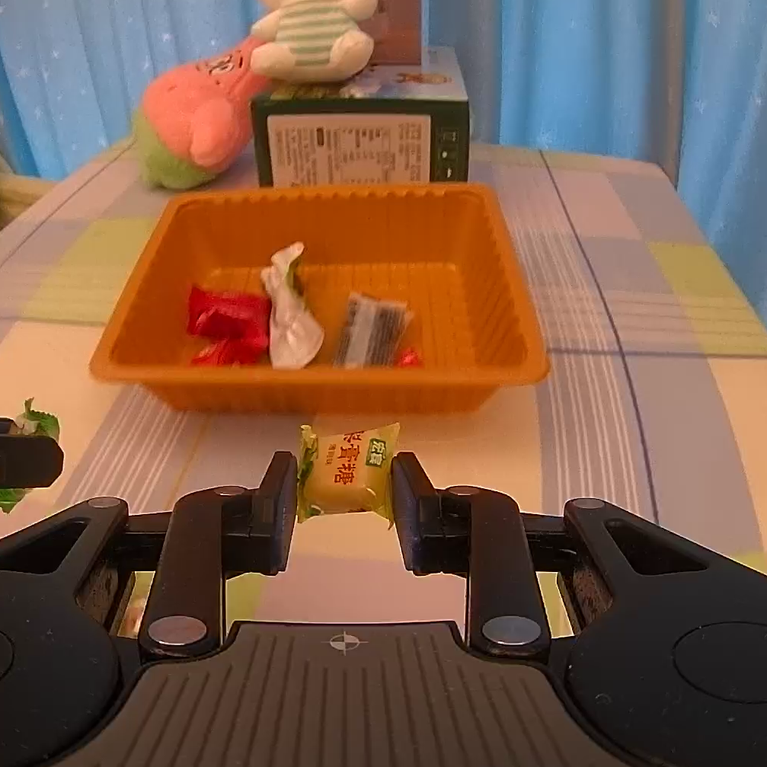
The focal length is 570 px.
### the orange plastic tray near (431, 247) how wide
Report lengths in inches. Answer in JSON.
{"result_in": 10.8}

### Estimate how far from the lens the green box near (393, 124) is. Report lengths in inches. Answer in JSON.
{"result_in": 19.5}

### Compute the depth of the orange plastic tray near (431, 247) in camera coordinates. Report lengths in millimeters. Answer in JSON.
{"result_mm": 475}

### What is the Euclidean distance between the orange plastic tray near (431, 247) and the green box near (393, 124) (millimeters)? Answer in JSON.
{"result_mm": 123}

